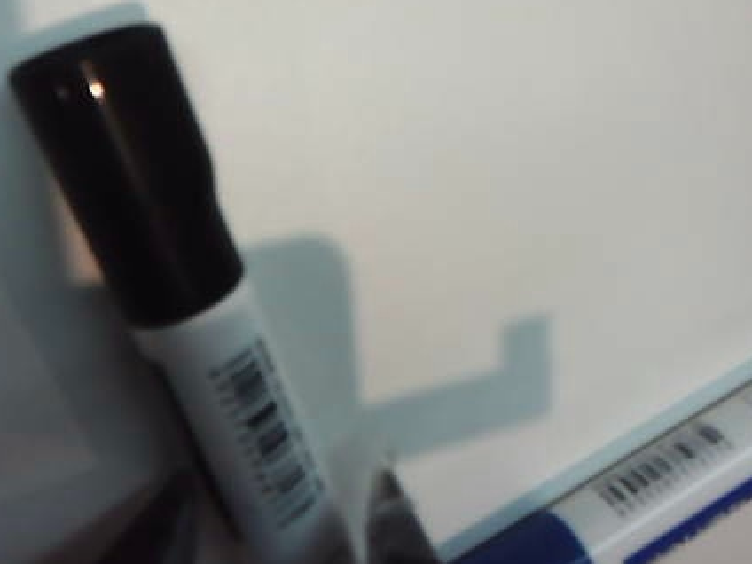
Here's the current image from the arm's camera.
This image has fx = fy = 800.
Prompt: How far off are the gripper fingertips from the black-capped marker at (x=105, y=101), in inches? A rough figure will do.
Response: 2 inches

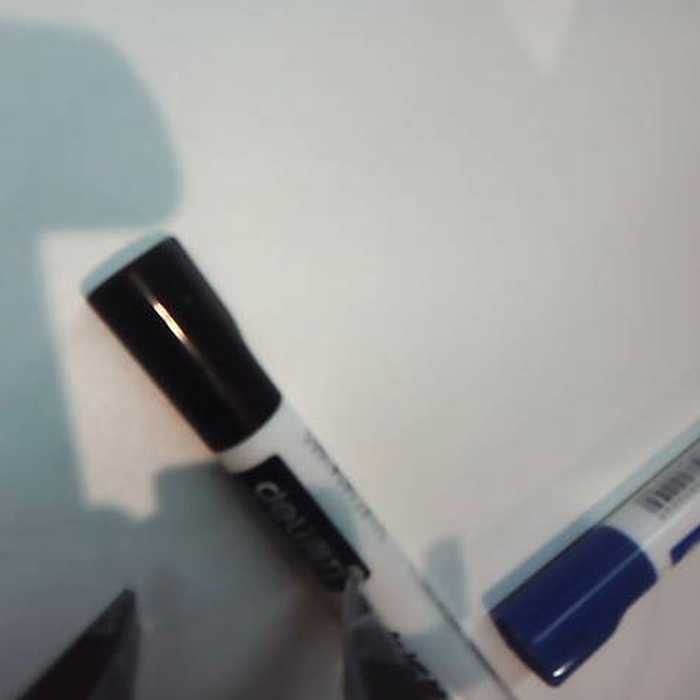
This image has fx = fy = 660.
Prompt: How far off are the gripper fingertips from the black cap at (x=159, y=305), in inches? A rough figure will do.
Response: 2 inches

